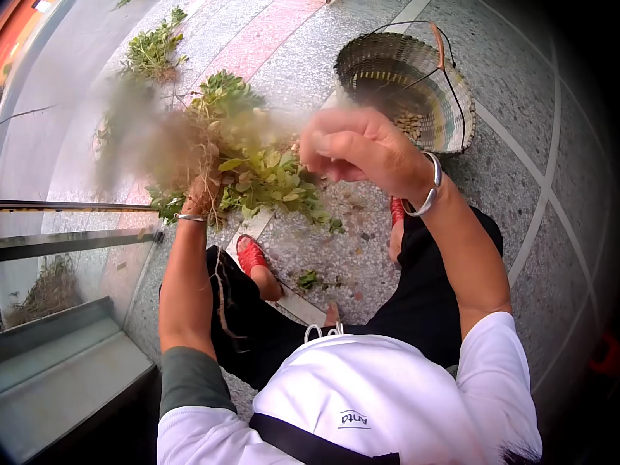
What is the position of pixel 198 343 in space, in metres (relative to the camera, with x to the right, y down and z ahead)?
(-0.151, 0.154, 0.274)

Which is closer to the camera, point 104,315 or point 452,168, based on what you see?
point 452,168

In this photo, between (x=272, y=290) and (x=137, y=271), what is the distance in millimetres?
640

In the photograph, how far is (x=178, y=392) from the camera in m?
0.183

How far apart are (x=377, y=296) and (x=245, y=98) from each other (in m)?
0.802

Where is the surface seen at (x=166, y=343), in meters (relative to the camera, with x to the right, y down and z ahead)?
(-0.195, 0.155, 0.259)

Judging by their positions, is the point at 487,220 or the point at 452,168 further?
the point at 452,168

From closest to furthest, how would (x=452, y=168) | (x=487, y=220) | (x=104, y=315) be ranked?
(x=487, y=220) < (x=452, y=168) < (x=104, y=315)

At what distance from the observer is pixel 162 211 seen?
25.61 inches

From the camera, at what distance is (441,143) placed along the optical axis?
59.6 centimetres

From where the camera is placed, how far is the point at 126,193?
0.794 meters

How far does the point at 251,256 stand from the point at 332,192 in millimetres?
323

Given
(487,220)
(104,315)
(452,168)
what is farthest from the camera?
(104,315)

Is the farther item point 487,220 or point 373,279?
point 373,279

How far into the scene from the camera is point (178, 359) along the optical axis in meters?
0.224

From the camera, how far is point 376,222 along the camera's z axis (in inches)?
29.00

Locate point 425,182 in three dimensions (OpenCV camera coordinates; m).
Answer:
(0.094, -0.040, 0.174)

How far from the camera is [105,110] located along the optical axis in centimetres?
69.4

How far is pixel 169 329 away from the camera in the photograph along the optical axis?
26.7 centimetres

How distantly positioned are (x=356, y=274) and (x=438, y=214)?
57.4 cm

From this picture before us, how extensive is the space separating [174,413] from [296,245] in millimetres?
625

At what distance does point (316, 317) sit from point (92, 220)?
116.1 centimetres

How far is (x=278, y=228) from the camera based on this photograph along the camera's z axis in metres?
0.758
